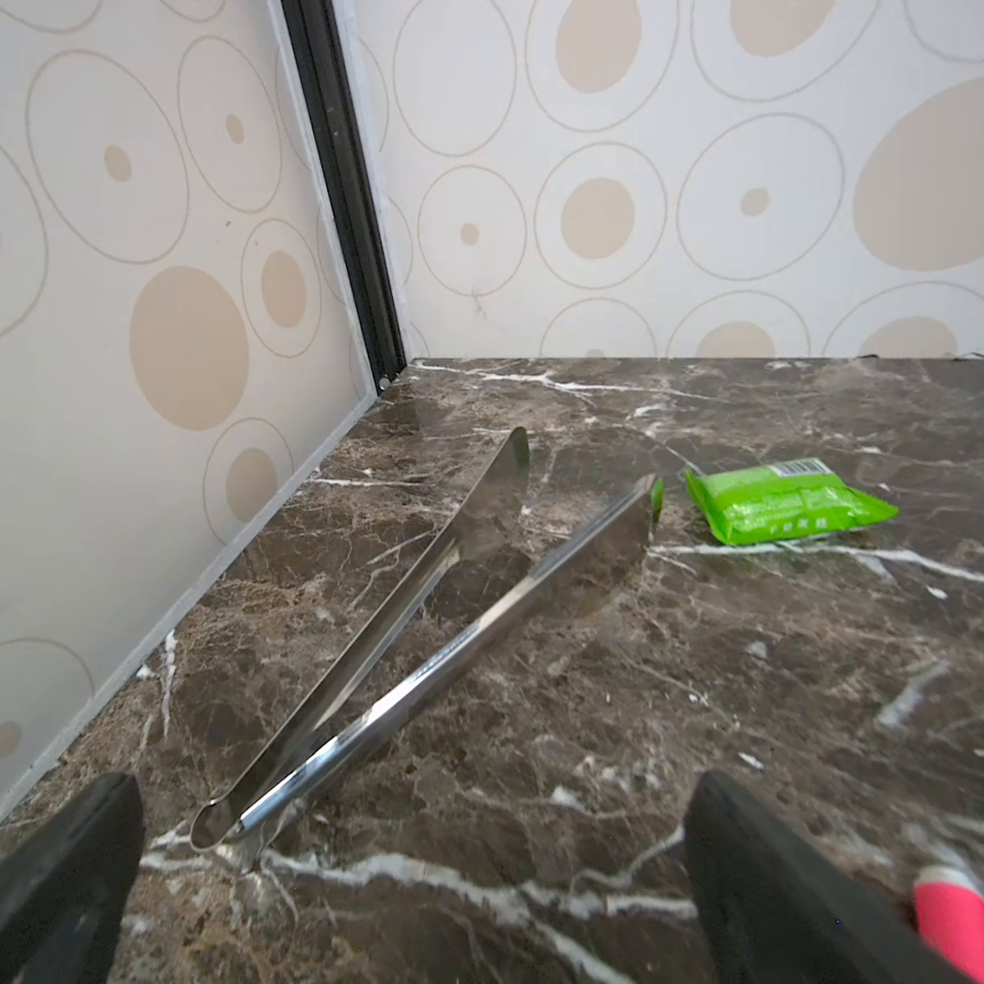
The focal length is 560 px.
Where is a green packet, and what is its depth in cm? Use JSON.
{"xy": [787, 500], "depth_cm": 27.4}
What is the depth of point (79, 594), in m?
0.34
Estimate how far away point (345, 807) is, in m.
0.22
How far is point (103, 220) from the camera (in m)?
0.33
